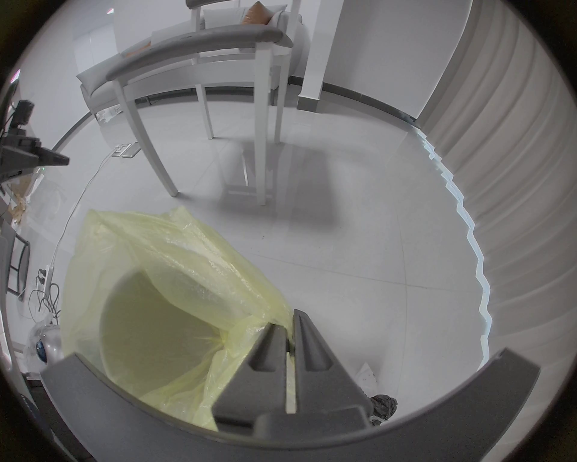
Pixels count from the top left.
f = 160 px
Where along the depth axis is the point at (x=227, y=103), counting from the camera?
Its depth is about 87.6 cm.
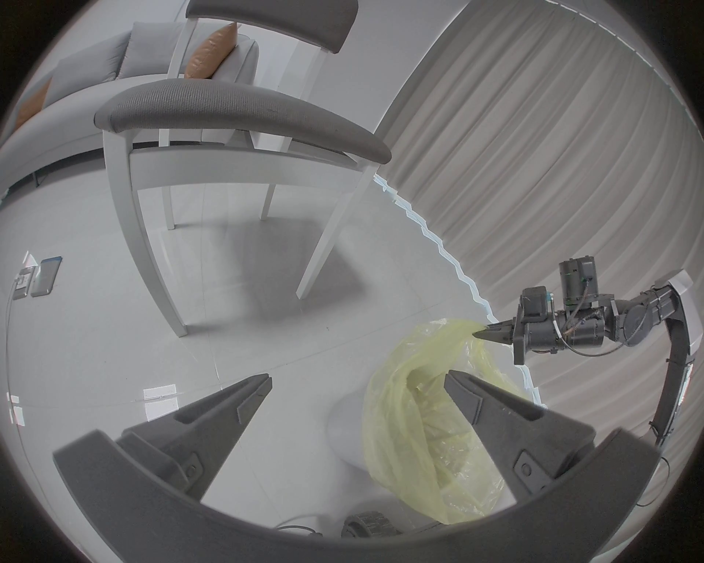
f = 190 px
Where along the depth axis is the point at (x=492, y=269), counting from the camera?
Its depth is about 116.8 cm.
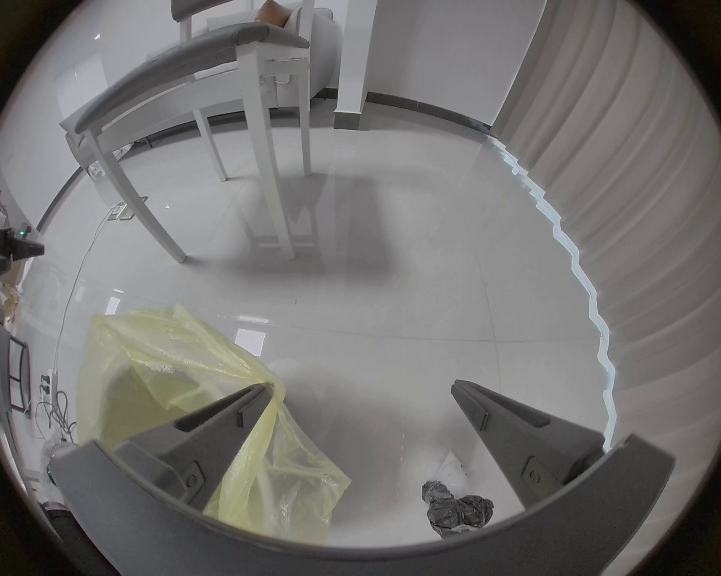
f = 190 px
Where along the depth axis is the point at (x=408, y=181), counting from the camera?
Its depth is about 67.2 cm.
